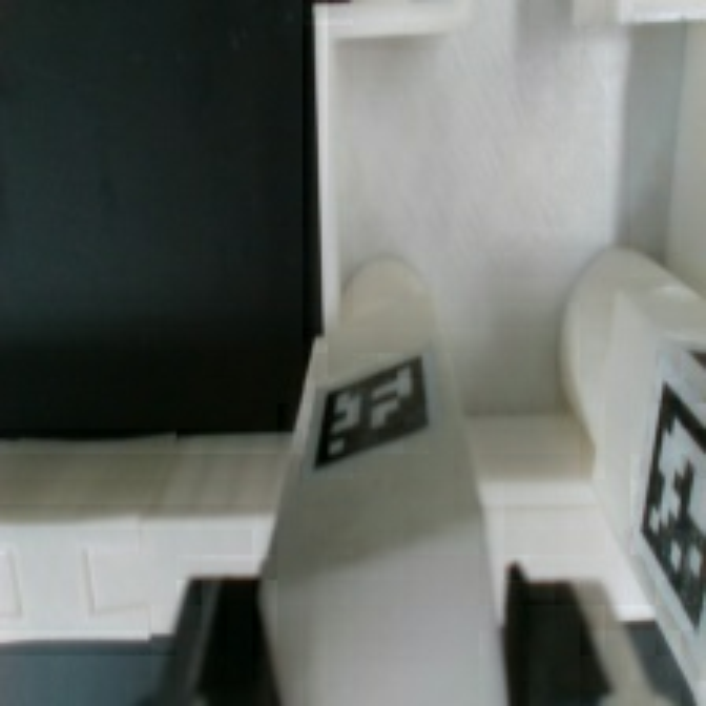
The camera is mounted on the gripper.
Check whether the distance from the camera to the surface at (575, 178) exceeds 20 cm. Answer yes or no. no
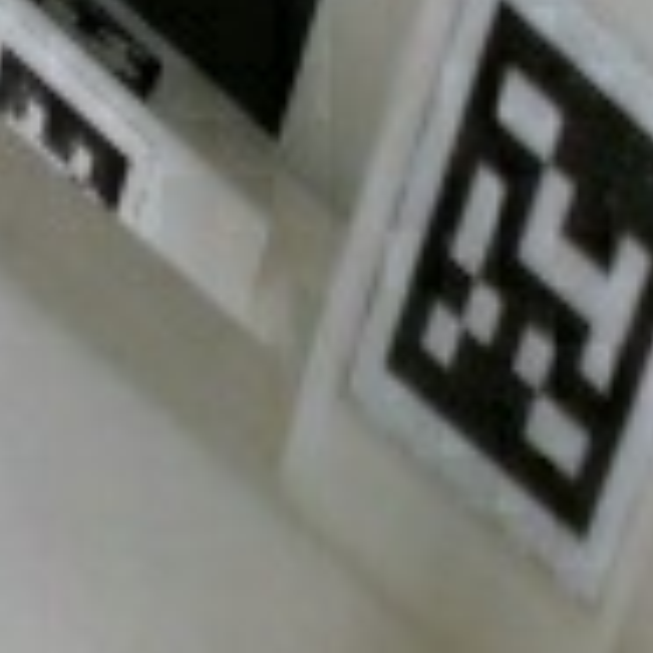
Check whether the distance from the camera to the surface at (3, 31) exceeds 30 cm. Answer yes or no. no
